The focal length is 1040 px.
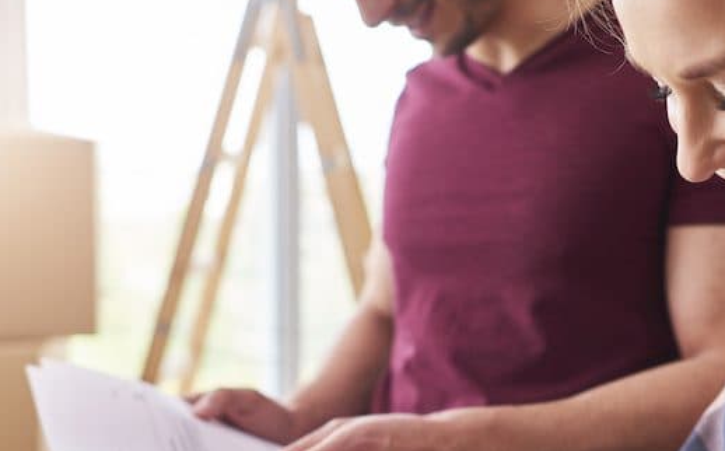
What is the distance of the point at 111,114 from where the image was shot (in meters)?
2.57

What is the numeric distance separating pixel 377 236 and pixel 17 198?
0.72 m

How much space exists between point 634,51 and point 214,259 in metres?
1.72

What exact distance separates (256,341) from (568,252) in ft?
6.68

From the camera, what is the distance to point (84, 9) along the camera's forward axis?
2.50m

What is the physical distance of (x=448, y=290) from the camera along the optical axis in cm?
105

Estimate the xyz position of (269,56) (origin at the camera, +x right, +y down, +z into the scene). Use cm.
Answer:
(-19, -34, 215)

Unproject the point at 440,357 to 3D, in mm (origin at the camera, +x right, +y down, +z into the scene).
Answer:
(80, 136, 1053)

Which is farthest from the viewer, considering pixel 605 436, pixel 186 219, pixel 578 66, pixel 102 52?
pixel 102 52

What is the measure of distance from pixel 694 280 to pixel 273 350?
6.75ft

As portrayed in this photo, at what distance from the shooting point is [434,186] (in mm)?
1090

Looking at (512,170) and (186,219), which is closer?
(512,170)

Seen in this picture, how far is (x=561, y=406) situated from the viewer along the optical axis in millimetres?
865

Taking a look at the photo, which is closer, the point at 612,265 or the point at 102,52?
the point at 612,265

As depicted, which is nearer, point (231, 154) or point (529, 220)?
point (529, 220)

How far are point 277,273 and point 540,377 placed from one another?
6.32 ft

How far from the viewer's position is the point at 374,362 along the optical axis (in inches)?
49.7

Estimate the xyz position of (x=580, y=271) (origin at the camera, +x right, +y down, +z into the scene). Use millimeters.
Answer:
(203, 42, 956)

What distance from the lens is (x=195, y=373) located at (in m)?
2.23

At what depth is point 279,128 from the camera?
9.19 feet

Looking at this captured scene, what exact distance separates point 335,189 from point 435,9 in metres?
0.94

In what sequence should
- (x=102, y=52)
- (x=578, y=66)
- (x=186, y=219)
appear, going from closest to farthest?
(x=578, y=66) → (x=186, y=219) → (x=102, y=52)

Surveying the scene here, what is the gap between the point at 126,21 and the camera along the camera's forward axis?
8.44 ft
